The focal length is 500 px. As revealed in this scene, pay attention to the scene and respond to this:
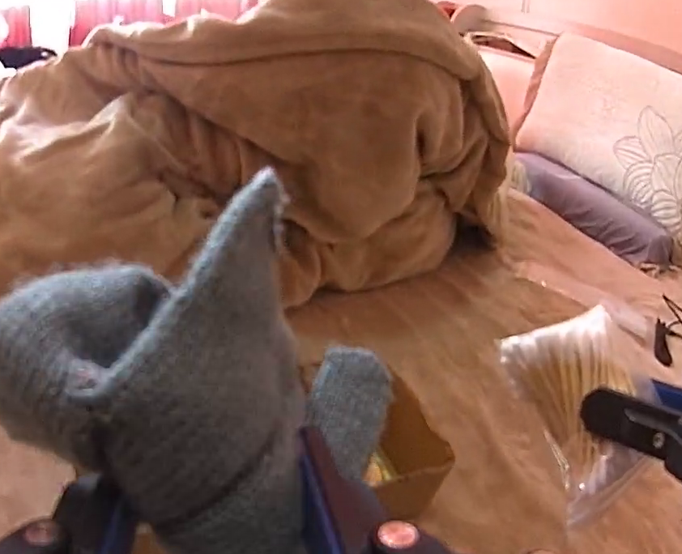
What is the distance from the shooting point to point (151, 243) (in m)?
0.44

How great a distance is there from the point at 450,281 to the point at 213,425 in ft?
2.19

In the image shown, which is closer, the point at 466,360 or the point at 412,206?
the point at 466,360

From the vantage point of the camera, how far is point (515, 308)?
2.277 feet

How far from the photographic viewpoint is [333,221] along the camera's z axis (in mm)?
541

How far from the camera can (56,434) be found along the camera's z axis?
7.3 centimetres

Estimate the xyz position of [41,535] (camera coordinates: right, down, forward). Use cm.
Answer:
(-4.8, 4.4, 6.4)

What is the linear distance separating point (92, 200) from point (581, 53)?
1.41 m

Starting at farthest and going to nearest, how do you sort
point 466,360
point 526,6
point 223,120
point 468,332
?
point 526,6 > point 468,332 > point 466,360 > point 223,120

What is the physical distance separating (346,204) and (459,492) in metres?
0.29

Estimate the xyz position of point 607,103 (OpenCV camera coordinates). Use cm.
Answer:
(75.1, -47.0, 116.3)

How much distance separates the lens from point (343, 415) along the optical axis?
14.2 centimetres

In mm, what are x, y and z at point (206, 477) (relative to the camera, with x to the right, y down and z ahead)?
(-23, 37, 83)

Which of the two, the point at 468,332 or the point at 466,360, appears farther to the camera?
the point at 468,332

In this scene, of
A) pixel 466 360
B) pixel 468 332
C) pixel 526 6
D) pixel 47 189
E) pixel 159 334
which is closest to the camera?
pixel 159 334

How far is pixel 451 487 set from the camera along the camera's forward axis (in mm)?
383

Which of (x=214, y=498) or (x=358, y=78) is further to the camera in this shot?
(x=358, y=78)

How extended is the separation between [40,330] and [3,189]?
421 mm

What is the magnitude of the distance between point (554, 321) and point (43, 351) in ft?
2.32

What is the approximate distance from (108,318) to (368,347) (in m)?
0.46

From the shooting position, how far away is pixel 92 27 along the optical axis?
213.2 cm

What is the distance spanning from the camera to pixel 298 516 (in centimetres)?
9.8

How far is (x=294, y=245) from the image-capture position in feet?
1.84
